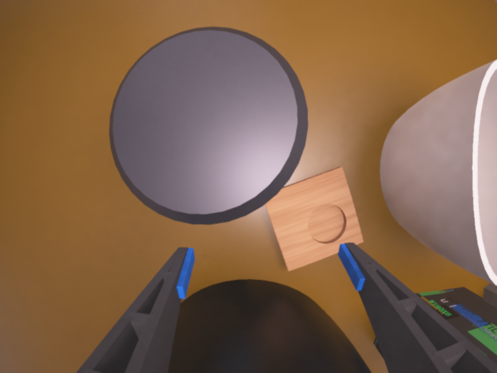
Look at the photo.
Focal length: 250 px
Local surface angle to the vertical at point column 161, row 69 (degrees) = 90 degrees
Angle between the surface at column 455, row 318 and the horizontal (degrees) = 90 degrees
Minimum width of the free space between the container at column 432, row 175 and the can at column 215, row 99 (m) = 0.078 m
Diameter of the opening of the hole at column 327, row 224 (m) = 0.031 m
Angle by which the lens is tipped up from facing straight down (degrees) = 4 degrees
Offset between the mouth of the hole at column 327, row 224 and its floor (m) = 0.006 m
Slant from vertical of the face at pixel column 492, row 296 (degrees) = 0 degrees
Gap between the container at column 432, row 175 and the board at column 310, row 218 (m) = 0.029 m
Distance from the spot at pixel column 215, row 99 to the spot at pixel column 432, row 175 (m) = 0.116 m
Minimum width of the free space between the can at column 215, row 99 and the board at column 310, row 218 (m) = 0.007 m
